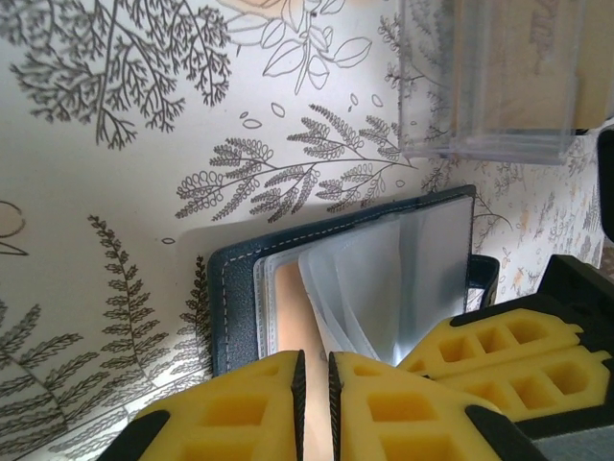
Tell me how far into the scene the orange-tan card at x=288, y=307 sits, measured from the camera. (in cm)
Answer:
Roughly 12.3 cm from the viewpoint.
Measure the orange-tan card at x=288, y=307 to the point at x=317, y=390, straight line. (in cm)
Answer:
That's roughly 4.4 cm.
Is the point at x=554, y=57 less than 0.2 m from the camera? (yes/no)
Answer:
Yes
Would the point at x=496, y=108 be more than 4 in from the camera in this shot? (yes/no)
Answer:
Yes
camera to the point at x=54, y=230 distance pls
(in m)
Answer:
I'd estimate 0.077 m.
